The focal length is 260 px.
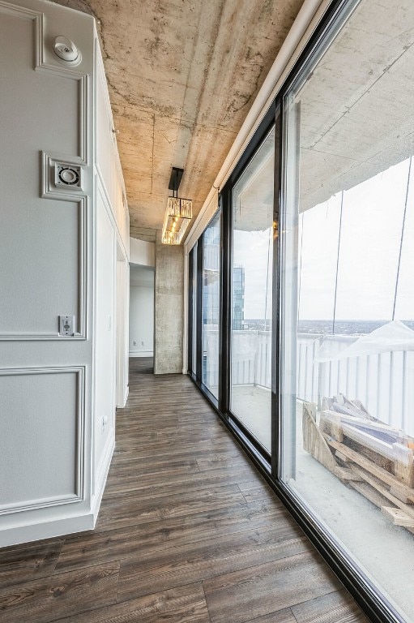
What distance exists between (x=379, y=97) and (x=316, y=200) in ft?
1.77

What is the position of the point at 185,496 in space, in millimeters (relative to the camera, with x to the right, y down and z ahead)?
(-157, 1330, 1859)

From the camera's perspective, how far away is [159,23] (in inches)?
63.7

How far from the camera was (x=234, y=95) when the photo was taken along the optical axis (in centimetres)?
216

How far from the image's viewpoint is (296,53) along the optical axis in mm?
1640

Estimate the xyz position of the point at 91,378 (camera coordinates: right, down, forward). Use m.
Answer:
(-0.74, 0.43, 1.65)

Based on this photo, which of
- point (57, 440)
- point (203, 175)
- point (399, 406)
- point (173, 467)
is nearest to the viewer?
point (399, 406)

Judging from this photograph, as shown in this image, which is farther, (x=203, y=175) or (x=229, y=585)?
(x=203, y=175)

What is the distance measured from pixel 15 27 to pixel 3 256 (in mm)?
1298

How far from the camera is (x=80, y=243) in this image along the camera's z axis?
1.58 m

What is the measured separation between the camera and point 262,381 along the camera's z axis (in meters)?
2.56

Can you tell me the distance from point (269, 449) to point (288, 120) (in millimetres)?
2634

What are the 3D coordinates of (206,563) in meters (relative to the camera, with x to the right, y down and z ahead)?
(0.00, 1.32, 1.36)

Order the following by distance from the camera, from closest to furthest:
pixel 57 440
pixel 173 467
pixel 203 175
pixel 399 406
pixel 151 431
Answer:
1. pixel 399 406
2. pixel 57 440
3. pixel 173 467
4. pixel 151 431
5. pixel 203 175

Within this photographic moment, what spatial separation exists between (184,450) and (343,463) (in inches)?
60.6

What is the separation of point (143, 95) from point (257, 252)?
65.6 inches

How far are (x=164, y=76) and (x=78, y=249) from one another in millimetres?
1568

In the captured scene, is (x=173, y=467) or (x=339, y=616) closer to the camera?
(x=339, y=616)

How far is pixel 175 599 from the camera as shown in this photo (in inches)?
46.4

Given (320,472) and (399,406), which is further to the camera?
(320,472)

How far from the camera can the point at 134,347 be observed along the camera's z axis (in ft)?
26.8

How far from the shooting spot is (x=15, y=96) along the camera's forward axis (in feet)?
4.84

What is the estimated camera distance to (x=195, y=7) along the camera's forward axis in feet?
5.05
